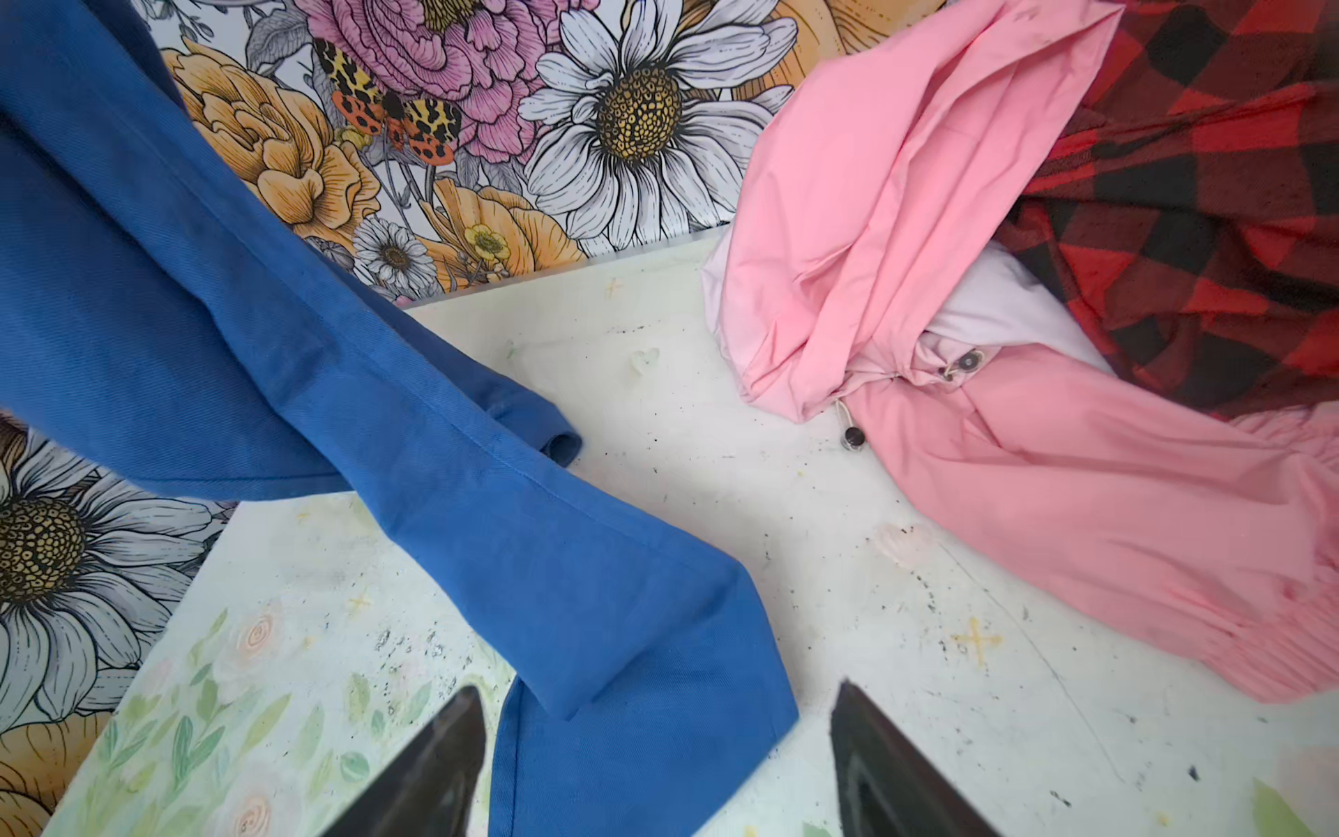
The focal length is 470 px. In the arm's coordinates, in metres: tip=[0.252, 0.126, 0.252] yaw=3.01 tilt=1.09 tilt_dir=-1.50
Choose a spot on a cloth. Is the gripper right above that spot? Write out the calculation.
Cloth: at (183, 326)
Where the gripper would land: (794, 751)
Error right in the picture ≈ -0.237 m
Error up in the picture ≈ 0.164 m
Picture right, in the arm's axes = (cos(yaw), sin(yaw)) = (cos(3.01), sin(3.01)) = (-0.991, 0.131)
Picture up, in the arm's axes = (-sin(yaw), cos(yaw)) = (-0.131, -0.991)
Move = error right × picture right + error up × picture up = -0.237 × (-0.991, 0.131) + 0.164 × (-0.131, -0.991) = (0.213, -0.194) m
Goal = tip + move = (0.252, 0.126) + (0.213, -0.194) = (0.465, -0.068) m
Length of the move = √(0.213² + (-0.194)²) = 0.288 m
Lined up (within 0.02 m)? 0.288 ≥ 0.02, so no
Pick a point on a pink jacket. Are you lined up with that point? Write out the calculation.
Pink jacket: at (1169, 518)
Where the gripper would land: (794, 751)
Error right in the picture ≈ 0.198 m
Error up in the picture ≈ 0.084 m
Picture right, in the arm's axes = (cos(yaw), sin(yaw)) = (cos(3.01), sin(3.01)) = (-0.991, 0.131)
Picture up, in the arm's axes = (-sin(yaw), cos(yaw)) = (-0.131, -0.991)
Move = error right × picture right + error up × picture up = 0.198 × (-0.991, 0.131) + 0.084 × (-0.131, -0.991) = (-0.207, -0.057) m
Goal = tip + move = (0.252, 0.126) + (-0.207, -0.057) = (0.045, 0.069) m
Length of the move = √((-0.207)² + (-0.057)²) = 0.215 m
Lined up (within 0.02 m)? 0.215 ≥ 0.02, so no
